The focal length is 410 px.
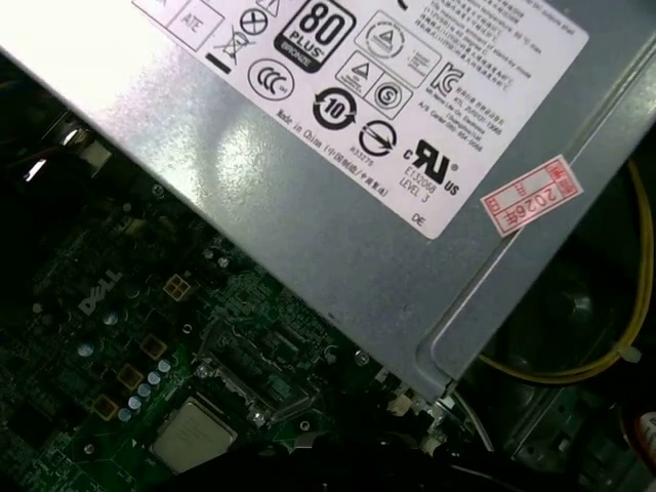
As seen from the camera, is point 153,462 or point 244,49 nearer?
point 244,49

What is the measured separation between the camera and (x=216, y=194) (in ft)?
0.208

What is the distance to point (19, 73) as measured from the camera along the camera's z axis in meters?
0.126

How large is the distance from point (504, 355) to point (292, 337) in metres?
0.110

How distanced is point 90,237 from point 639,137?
0.723 ft

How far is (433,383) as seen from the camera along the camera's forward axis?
0.061 m

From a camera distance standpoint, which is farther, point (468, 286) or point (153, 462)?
point (153, 462)

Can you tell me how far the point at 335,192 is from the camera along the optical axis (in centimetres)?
6.3

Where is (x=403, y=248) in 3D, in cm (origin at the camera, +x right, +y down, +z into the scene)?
(1.2, 0.0, 6.2)

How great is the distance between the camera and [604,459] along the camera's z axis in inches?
8.02

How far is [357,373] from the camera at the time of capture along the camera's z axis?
201mm

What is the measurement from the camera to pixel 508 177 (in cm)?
6.3

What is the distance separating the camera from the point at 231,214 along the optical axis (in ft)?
0.207

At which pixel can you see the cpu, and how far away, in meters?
(194, 436), 0.192 meters

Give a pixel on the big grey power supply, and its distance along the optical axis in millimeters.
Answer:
(338,185), 63 millimeters

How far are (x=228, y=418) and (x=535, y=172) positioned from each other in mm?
181

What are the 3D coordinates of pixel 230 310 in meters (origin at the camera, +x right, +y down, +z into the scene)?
(-0.048, 0.029, 0.202)
